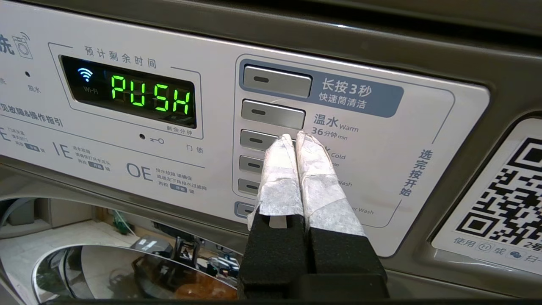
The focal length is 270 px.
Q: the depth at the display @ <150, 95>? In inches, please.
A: Maybe 5.2 inches.
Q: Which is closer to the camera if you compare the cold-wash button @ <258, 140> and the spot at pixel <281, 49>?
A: The closer one is the spot at pixel <281, 49>.
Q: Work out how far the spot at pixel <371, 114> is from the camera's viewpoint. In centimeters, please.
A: The depth is 11.4 centimeters.
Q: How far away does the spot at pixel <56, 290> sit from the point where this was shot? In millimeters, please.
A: 363 millimeters, roughly.
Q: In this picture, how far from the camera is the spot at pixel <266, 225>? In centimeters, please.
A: It's about 8.2 centimeters away.
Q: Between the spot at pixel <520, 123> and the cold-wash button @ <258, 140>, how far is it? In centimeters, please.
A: approx 10.4 centimeters
